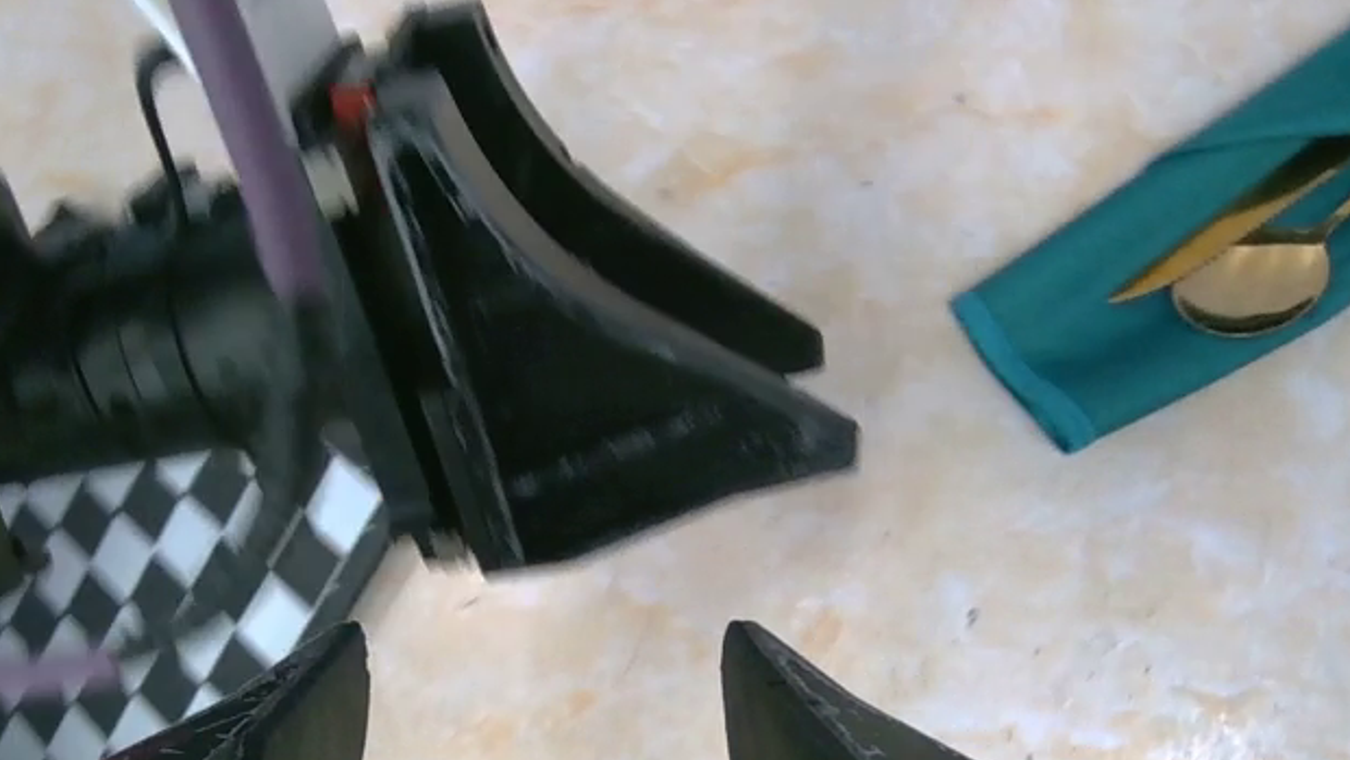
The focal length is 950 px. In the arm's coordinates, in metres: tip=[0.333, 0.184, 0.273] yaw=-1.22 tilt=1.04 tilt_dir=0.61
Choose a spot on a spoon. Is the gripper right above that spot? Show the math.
Spoon: pixel (1257, 288)
Spot straight below the gripper: (813, 626)
Offset right in the image ≈ 0.155 m
Offset up in the image ≈ 0.113 m
Image right, in the arm's axes = (cos(yaw), sin(yaw)) = (cos(-1.22), sin(-1.22)) = (0.344, -0.939)
Image up, in the arm's axes = (-sin(yaw), cos(yaw)) = (0.939, 0.344)
Move = offset right * image right + offset up * image up = 0.155 * (0.344, -0.939) + 0.113 * (0.939, 0.344) = (0.159, -0.107) m
Goal = tip + move = (0.333, 0.184) + (0.159, -0.107) = (0.492, 0.077) m
Distance to move = sqrt(0.159^2 + (-0.107)^2) = 0.192 m
Lined up (within 0.02 m)? 0.192 >= 0.02, so no
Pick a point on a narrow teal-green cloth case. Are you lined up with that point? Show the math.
Narrow teal-green cloth case: pixel (1096, 360)
Spot straight below the gripper: (813, 626)
Offset right in the image ≈ 0.106 m
Offset up in the image ≈ 0.095 m
Image right, in the arm's axes = (cos(yaw), sin(yaw)) = (cos(-1.22), sin(-1.22)) = (0.344, -0.939)
Image up, in the arm's axes = (-sin(yaw), cos(yaw)) = (0.939, 0.344)
Move = offset right * image right + offset up * image up = 0.106 * (0.344, -0.939) + 0.095 * (0.939, 0.344) = (0.126, -0.067) m
Goal = tip + move = (0.333, 0.184) + (0.126, -0.067) = (0.459, 0.117) m
Distance to move = sqrt(0.126^2 + (-0.067)^2) = 0.143 m
Lined up (within 0.02 m)? 0.143 >= 0.02, so no
